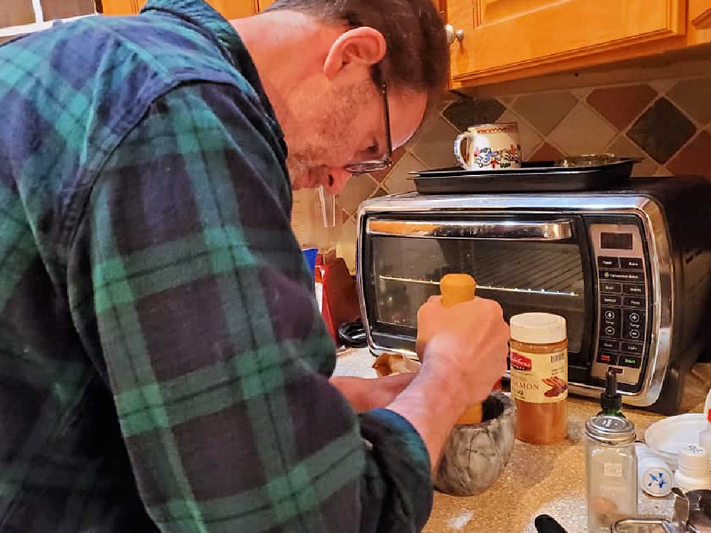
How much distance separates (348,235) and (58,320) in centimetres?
127

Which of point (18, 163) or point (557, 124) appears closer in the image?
point (18, 163)

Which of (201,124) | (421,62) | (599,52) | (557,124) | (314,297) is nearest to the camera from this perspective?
(201,124)

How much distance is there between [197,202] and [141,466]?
157mm

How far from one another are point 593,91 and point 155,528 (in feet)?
3.85

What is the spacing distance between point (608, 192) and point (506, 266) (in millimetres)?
198

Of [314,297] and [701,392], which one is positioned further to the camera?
[701,392]

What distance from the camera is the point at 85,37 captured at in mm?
424

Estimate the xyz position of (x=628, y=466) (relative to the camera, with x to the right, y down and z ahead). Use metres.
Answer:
(0.28, 0.21, 0.66)

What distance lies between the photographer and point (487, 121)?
1.42 metres

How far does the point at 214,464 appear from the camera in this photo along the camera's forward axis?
1.18ft

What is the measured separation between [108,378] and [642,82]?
119 centimetres

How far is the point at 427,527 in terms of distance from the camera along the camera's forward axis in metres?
0.72

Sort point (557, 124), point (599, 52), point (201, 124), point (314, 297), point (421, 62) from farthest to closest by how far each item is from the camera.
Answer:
point (557, 124) > point (599, 52) > point (421, 62) > point (314, 297) > point (201, 124)

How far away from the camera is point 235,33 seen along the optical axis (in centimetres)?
49

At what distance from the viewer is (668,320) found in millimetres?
840

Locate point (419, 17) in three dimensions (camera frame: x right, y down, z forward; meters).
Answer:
(0.07, -0.26, 0.65)

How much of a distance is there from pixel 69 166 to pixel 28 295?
3.3 inches

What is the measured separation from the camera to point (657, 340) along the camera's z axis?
848 mm

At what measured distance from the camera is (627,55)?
0.92 m

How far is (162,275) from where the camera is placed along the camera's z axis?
35 cm

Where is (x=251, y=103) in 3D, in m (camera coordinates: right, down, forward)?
(-0.07, -0.11, 0.41)
